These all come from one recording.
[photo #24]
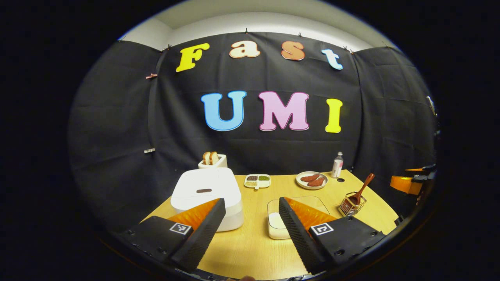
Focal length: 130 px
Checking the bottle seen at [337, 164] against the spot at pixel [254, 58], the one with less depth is the bottle seen at [337, 164].
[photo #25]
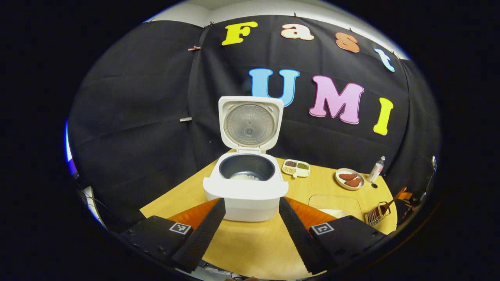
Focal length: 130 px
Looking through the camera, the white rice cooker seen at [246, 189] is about 28.0 centimetres away.
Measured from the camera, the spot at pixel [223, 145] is 97.9 centimetres away.
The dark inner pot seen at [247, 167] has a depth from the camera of 53.5 centimetres.
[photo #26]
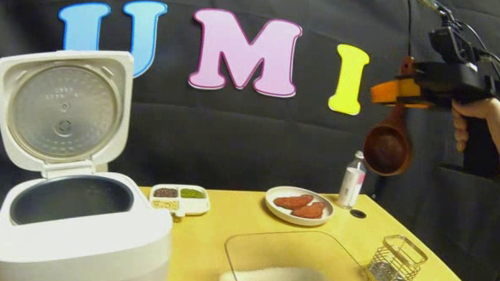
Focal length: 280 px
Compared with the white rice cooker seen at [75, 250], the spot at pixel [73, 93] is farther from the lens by 19.3 centimetres.
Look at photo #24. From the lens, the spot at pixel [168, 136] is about 84.1 centimetres away.
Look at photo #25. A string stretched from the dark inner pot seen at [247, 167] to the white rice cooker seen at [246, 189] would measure 25.5 centimetres.
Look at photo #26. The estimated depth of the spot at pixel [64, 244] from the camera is 19.2 centimetres.
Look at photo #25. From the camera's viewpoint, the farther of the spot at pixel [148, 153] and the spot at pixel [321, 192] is the spot at pixel [148, 153].
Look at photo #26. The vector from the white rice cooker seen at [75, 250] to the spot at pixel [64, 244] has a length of 1.4 centimetres.
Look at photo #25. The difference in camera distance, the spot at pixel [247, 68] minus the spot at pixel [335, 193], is 23.3 centimetres.
